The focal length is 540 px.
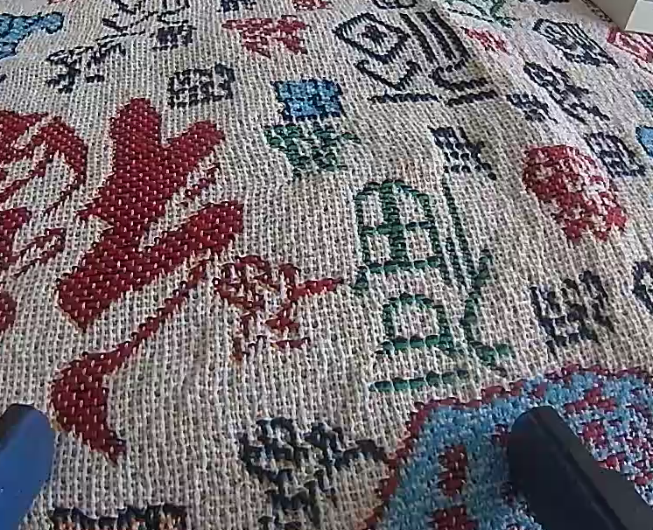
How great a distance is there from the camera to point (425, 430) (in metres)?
0.11

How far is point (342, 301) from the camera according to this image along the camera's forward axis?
0.13 m

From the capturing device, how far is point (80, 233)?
135mm

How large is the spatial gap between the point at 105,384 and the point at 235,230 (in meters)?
0.05

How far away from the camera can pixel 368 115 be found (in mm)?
170

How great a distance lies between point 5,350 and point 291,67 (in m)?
0.13

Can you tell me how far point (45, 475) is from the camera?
94mm

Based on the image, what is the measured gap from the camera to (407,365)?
0.12 meters

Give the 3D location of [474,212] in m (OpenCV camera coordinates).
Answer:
(0.042, -0.014, 0.148)

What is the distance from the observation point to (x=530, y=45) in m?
0.21

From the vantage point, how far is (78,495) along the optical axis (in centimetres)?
9.5

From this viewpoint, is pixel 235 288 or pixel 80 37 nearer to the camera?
pixel 235 288

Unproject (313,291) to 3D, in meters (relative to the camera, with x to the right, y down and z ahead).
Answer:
(-0.003, 0.006, 0.129)

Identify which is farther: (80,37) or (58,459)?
(80,37)

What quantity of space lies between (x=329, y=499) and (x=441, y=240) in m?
0.07

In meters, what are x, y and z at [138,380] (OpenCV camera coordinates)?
(-0.041, 0.026, 0.112)

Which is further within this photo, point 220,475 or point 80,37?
point 80,37

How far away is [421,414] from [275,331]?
0.124 ft

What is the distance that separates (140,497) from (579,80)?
0.21 m

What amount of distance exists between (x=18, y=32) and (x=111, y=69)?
70 millimetres

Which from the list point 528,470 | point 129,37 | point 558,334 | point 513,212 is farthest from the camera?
point 129,37

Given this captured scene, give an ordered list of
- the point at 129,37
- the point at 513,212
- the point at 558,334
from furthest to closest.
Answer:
the point at 129,37 → the point at 513,212 → the point at 558,334

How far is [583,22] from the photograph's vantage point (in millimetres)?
232
